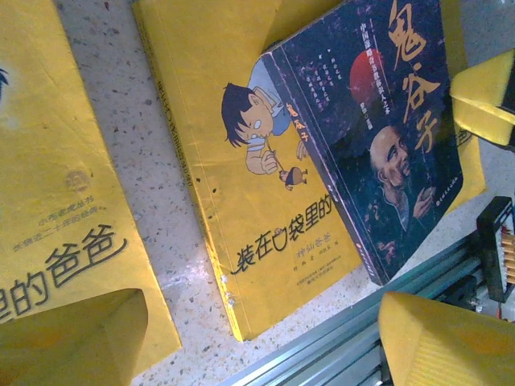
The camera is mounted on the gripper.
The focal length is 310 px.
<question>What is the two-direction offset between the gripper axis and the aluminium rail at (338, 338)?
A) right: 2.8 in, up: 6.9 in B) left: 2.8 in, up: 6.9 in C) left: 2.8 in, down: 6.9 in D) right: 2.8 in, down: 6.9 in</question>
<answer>D)</answer>
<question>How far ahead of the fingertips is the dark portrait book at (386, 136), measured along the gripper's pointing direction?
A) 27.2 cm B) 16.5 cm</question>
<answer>B)</answer>
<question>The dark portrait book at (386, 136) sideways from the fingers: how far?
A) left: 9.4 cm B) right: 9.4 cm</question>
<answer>B)</answer>
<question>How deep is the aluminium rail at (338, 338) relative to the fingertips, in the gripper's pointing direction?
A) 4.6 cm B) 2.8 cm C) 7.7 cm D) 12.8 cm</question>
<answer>D)</answer>
